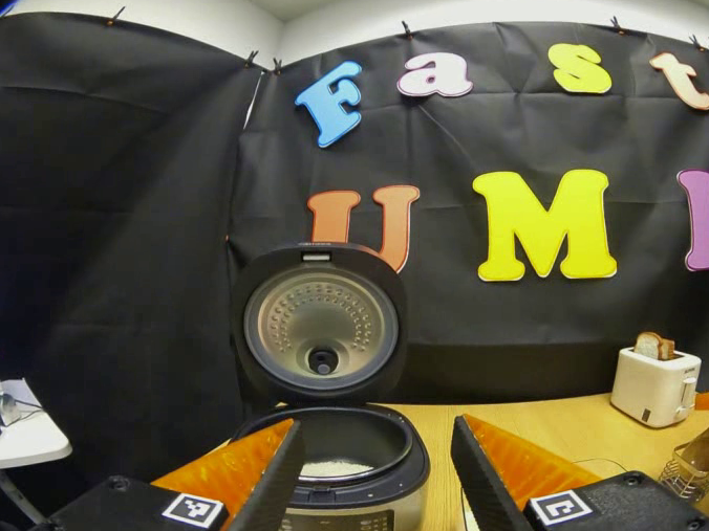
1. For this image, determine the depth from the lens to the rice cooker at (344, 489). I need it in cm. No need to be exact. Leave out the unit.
22
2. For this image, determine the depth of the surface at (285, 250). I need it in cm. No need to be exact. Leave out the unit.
35
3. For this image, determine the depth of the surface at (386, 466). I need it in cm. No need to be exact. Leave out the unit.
25
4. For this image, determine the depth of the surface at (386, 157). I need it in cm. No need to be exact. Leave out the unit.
84
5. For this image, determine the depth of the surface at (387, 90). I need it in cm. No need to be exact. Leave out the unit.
86
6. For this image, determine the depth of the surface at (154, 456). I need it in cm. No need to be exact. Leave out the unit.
68
